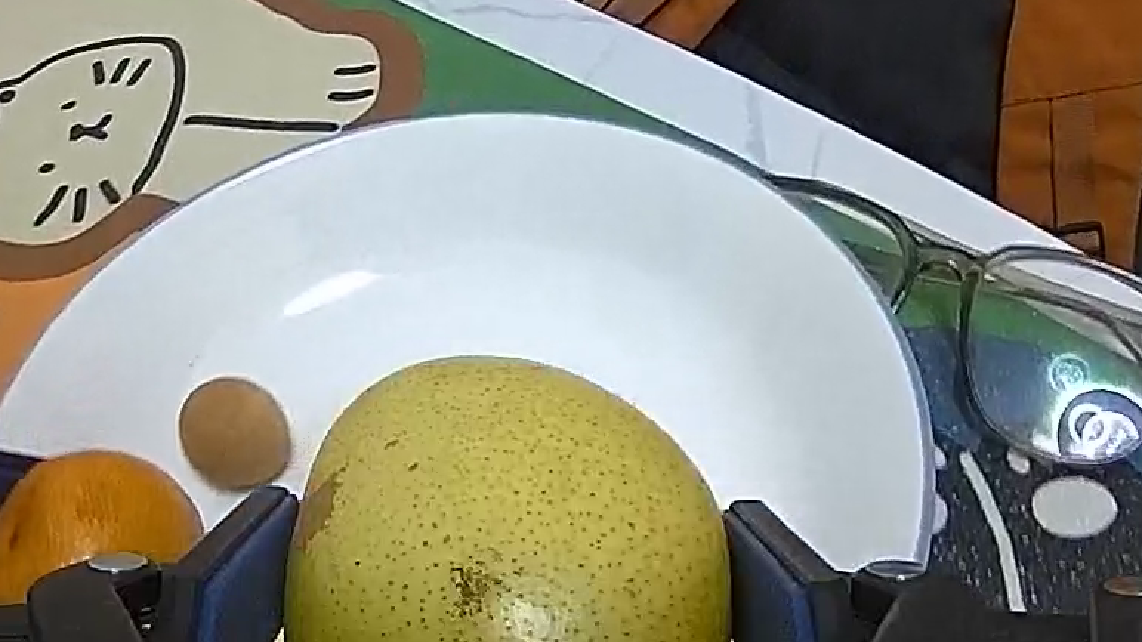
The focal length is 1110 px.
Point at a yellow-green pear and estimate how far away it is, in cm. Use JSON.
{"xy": [508, 598], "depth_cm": 11.2}
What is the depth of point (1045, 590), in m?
0.21
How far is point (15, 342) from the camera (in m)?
0.32
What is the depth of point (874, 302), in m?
0.23
